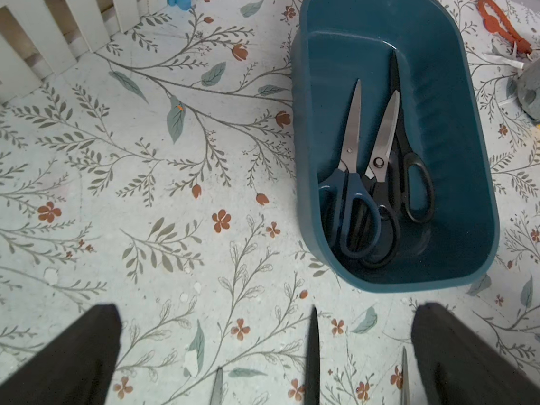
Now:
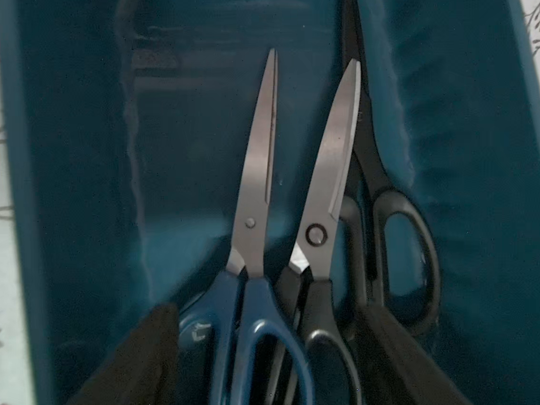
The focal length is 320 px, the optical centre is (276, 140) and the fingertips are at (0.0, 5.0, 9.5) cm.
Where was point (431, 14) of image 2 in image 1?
[434, 76]
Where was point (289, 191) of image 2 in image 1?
[365, 144]
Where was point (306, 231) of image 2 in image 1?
[374, 160]
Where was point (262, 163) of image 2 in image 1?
[356, 128]
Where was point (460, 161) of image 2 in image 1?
[445, 156]
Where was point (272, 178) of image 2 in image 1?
[358, 136]
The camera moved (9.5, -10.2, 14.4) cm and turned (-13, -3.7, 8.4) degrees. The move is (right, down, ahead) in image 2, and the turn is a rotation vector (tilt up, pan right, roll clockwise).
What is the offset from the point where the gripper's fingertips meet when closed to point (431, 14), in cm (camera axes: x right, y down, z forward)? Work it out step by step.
In image 1: (434, 76)
Lens distortion: small
Corrected for the turn = (434, 76) rotated by (13, 3.7, -8.4) degrees = (458, -36)
Shift in y = -36 - 14 = -50 px
Pixels from centre = -36 - 140 = -176 px
Depth = (focal length × move down - pixels from centre × move ahead) / shift = (320 × (-10.2) - (-176) × 14.4) / (-50) = (-3264 - (-2534.4)) / (-50) = -729.6 / (-50) = 14.6 cm
Right of the camera ≈ 7.1 cm
Down from the camera ≈ -5.4 cm
Offset = (right, down, depth) - fingertips = (7.1, -5.4, 14.6) - (0.0, 5.0, 9.5) = (7.1, -10.4, 5.1) cm
Is that point where the fingertips would close? no
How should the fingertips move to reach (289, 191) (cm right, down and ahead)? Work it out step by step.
In image 1: (365, 144)
Lens distortion: small
Corrected for the turn = (365, 144) rotated by (13, 3.7, -8.4) degrees = (385, 54)
Shift in y = 54 - 191 = -137 px
Pixels from centre = 54 - 140 = -86 px
Depth = (focal length × move down - pixels from centre × move ahead) / shift = (320 × (-10.2) - (-86) × 14.4) / (-137) = (-3264 - (-1238.4)) / (-137) = -2025.6 / (-137) = 14.8 cm
Right of the camera = (x - centre x) × depth / focal length = (289 - 276) × 14.8 / 320 = 0.6 cm
Down from the camera = (y - centre y) × depth / focal length = (191 - 140) × 14.8 / 320 = 2.4 cm
Offset = (right, down, depth) - fingertips = (0.6, 2.4, 14.8) - (0.0, 5.0, 9.5) = (0.6, -2.6, 5.3) cm
Is that point where the fingertips would close? no
